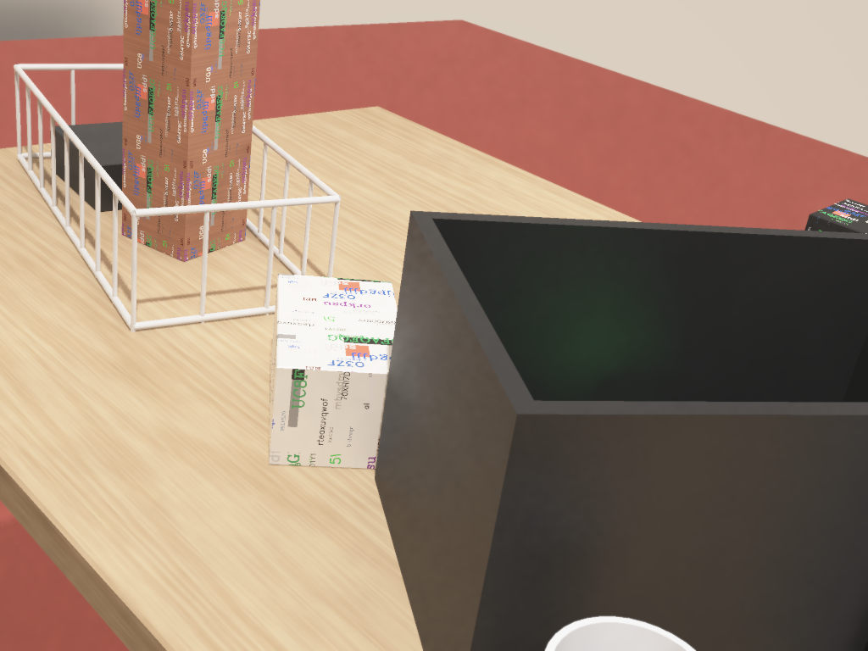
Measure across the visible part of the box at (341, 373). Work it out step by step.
Actual size ≈ 6.6 cm
Opposite edges: (271, 368), (388, 377)
Size in pixels = √((388 − 271)² + (377 − 368)²) = 117 px
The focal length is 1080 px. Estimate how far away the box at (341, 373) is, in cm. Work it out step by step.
Distance = focal length × actual size ÷ size in pixels = 1080 × 6.6 ÷ 117 = 60.9 cm
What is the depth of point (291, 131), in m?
1.22
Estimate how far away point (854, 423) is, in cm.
43.1
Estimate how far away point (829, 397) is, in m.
0.68
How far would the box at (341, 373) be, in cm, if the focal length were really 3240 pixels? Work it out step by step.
Distance = focal length × actual size ÷ size in pixels = 3240 × 6.6 ÷ 117 = 182.8 cm
